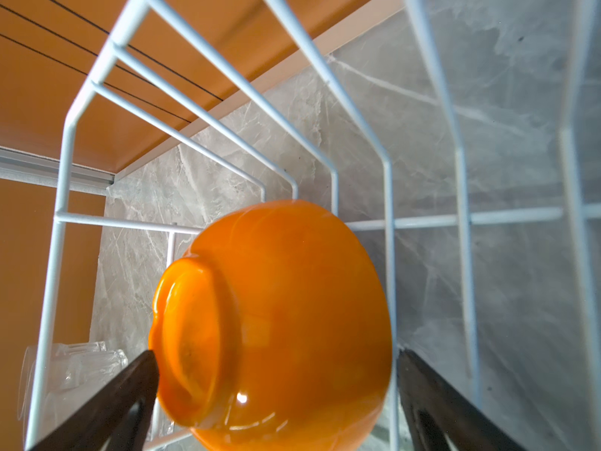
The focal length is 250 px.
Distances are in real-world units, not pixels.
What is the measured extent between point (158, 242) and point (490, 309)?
315 millimetres

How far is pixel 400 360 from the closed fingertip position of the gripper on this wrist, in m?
0.05

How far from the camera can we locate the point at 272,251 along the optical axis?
0.282ft

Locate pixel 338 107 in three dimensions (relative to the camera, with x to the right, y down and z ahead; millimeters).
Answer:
(23, -70, 161)

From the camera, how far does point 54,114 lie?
29.6cm

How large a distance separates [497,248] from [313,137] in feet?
0.37

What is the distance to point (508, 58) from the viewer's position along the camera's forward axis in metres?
0.11

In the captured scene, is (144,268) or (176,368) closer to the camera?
(176,368)

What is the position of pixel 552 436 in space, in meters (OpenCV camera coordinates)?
(0.083, 0.065, 0.095)

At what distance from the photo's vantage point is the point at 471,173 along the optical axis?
0.12 m

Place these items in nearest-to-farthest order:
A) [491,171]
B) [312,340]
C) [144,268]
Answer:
[312,340]
[491,171]
[144,268]

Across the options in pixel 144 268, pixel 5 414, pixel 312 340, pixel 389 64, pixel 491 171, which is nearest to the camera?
pixel 312 340

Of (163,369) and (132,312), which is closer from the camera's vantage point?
(163,369)

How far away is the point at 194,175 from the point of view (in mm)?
262

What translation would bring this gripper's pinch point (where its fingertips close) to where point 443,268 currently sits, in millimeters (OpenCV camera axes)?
(70, -31, 19)

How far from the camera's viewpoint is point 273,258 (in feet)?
0.28

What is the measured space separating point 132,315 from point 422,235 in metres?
0.36

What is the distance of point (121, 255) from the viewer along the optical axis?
37.6 centimetres

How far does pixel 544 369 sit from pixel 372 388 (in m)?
0.06

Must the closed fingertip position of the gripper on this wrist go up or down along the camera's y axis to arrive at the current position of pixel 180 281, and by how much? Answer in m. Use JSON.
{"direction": "up", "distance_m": 0.028}

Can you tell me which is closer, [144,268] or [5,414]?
[144,268]

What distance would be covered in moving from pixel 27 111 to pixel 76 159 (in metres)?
0.17

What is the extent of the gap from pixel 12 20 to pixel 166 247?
0.22 meters

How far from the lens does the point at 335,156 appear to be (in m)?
0.16

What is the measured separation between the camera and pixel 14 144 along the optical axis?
37.3cm

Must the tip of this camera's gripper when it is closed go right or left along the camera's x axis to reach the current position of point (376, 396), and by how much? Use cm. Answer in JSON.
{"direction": "right", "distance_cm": 3.6}

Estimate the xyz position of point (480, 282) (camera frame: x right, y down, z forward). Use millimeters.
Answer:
(70, 21, 108)
